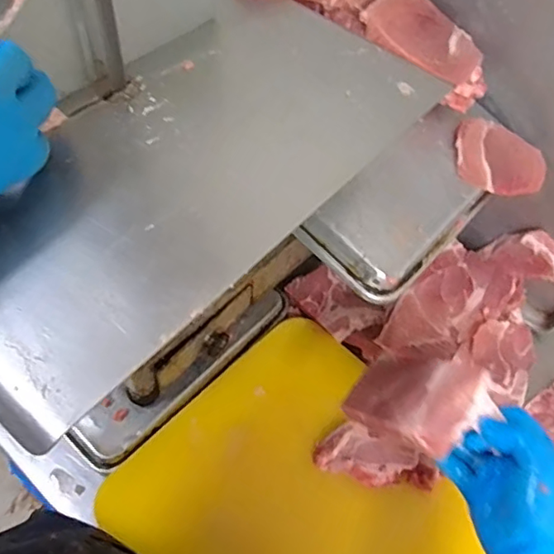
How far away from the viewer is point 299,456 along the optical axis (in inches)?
24.39

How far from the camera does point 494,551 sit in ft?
1.310

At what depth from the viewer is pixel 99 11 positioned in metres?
0.380

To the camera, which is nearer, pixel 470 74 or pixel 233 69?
pixel 233 69

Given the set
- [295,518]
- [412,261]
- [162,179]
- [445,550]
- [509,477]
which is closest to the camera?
[162,179]

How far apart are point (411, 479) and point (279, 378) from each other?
0.189 meters

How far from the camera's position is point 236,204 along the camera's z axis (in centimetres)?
35.9

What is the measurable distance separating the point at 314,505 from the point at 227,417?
5.47 inches

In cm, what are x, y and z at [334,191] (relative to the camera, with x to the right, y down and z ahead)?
(4.0, -5.9, 37.5)

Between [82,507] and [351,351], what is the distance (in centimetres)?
36.1

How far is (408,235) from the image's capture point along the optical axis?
48.8 cm

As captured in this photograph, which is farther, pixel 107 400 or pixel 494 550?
pixel 107 400

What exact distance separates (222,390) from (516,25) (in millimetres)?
520

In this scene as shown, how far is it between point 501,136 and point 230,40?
308 mm

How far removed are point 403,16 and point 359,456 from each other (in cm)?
46.0

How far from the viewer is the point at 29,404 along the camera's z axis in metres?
0.276

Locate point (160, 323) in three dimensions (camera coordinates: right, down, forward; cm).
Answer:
(-6.4, 2.6, 30.1)

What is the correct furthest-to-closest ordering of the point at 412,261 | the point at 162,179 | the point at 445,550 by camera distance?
the point at 445,550, the point at 412,261, the point at 162,179

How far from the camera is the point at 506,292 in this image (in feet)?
2.270

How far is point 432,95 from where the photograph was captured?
446mm

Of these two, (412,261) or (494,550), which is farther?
(412,261)

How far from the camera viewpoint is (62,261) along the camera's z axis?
32.6cm

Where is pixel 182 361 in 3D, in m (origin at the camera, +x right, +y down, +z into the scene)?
(-0.112, 0.100, 0.642)
